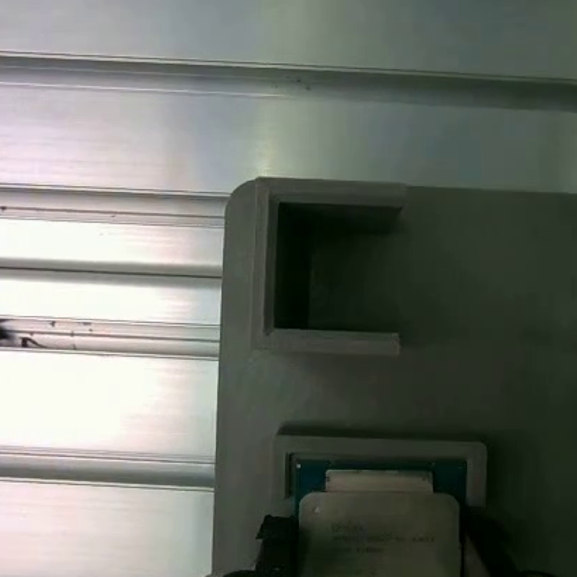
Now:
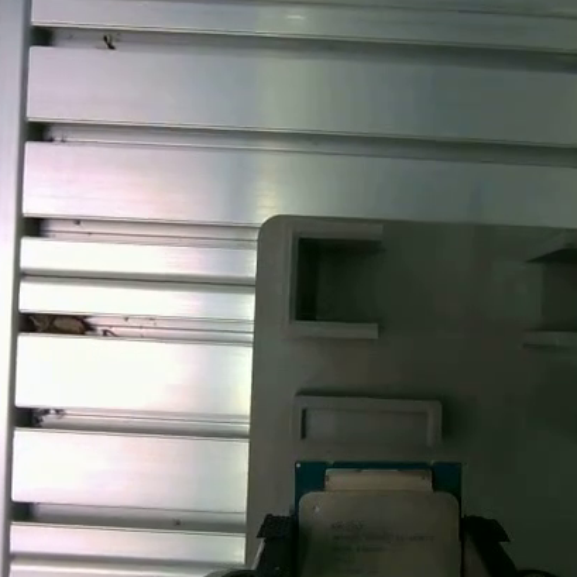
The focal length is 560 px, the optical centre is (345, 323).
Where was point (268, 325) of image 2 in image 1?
[238, 334]
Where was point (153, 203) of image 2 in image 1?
[86, 166]
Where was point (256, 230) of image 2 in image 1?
[225, 201]
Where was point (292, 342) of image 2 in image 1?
[273, 358]
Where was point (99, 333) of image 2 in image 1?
[16, 342]
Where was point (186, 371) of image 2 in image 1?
[135, 395]
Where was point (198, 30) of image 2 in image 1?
out of view
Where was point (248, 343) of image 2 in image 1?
[215, 358]
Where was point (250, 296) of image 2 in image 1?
[217, 293]
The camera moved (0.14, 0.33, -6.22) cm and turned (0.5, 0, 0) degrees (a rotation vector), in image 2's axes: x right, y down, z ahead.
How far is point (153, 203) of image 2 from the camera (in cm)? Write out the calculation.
Same point in image 1: (86, 166)
Lens distortion: small
Without the rotation = (86, 166) rotated by (-0.5, 0, 0) degrees = (87, 171)
Disparity in x = 87 - 153 = -66 px
Pixels from centre = 87 - 345 = -258 px
Depth = (focal length × move right - pixels from centre × move ahead) / disparity = (560 × 0.14 - (-258) × (-6.22)) / (-66) = (78.4 - 1604.76) / (-66) = -1526.36 / (-66) = 23.1 cm
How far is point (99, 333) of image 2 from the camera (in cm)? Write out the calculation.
Same point in image 1: (16, 342)
Lens distortion: small
Without the rotation = (16, 342) rotated by (-0.5, 0, 0) degrees = (16, 347)
Disparity in x = 16 - 99 = -83 px
Pixels from centre = 16 - 345 = -329 px
Depth = (focal length × move right - pixels from centre × move ahead) / disparity = (560 × 0.14 - (-329) × (-6.22)) / (-83) = (78.4 - 2046.38) / (-83) = -1967.98 / (-83) = 23.7 cm
